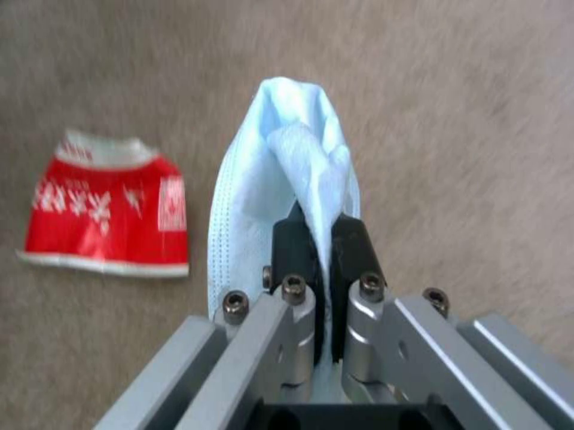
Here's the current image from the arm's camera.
Prompt: Between the surface at x=59, y=402 and the surface at x=431, y=153, which is nearer the lens?
Response: surface at x=59, y=402

Prompt: Tell me which of the surface at x=147, y=323 and the surface at x=365, y=362 is more distant from the lens.
Response: surface at x=147, y=323

Prompt: the depth at the surface at x=244, y=81? Measure in cm. No need to be exact.
Response: 36

Prompt: Okay, how far behind the surface at x=316, y=193 does the surface at x=66, y=304 sit? Measure in cm. No need to be exact.
Response: 15

Prompt: How far apart are the surface at x=431, y=153 and the surface at x=59, y=402 in real space, point to point? Measure in cm. No need to be exact.
Response: 40

